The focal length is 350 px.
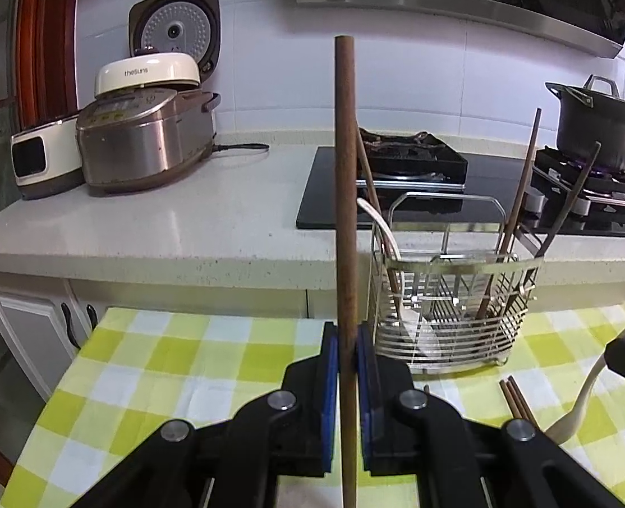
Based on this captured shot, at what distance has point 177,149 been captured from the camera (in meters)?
0.60

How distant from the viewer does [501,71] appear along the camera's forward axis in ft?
2.44

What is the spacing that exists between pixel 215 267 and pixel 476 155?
693mm

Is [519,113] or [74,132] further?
[519,113]

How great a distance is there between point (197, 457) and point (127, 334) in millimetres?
401

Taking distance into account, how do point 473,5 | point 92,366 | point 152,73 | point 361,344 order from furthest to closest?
point 473,5 > point 152,73 > point 92,366 > point 361,344

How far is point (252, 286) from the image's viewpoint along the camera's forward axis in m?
0.39

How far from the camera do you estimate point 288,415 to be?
7.6 centimetres

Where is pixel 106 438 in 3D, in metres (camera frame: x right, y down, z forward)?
(-0.208, 0.181, 0.263)

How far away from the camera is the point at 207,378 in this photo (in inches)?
13.55

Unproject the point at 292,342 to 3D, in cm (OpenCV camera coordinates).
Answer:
(-2.5, 10.2, 39.4)

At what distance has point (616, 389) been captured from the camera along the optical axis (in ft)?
0.86

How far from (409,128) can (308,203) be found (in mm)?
529

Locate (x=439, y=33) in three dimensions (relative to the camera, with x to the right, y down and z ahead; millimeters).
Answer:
(313, -571, 717)

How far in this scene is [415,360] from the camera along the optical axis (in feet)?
1.03

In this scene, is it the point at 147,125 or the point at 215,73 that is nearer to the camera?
the point at 147,125

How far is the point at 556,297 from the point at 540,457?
0.45 m

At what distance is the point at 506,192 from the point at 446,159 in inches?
4.98

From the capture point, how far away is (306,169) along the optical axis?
66.0cm

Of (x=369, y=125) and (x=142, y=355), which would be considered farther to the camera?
(x=369, y=125)

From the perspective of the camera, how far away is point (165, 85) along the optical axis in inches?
21.84

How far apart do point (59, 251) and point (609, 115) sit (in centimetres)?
97.4

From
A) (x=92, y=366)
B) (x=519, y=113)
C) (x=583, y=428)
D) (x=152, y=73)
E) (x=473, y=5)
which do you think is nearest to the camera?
(x=583, y=428)
